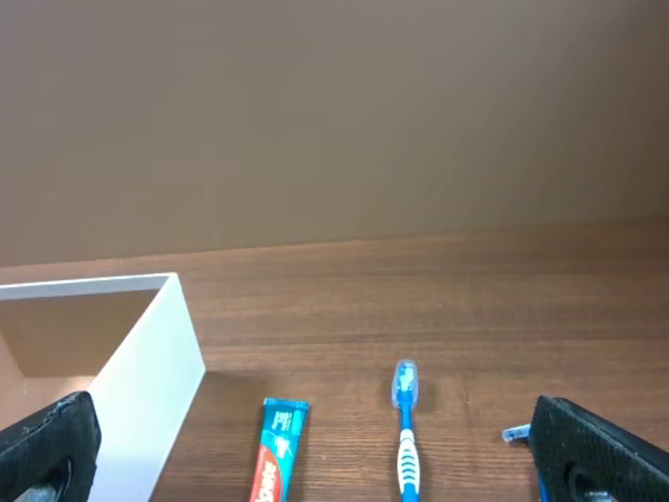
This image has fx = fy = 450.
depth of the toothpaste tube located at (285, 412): 336 mm
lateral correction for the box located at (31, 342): Left
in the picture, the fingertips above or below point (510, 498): Above
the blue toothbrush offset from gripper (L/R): Right by 60 mm
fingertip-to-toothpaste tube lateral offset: Left by 32 mm
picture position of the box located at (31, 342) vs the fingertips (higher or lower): Higher
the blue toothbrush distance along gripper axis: 203 mm
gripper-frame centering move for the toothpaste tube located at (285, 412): Left by 32 mm / down by 178 mm
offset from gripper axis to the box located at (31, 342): Left by 264 mm / down by 170 mm
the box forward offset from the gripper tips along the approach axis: 255 mm
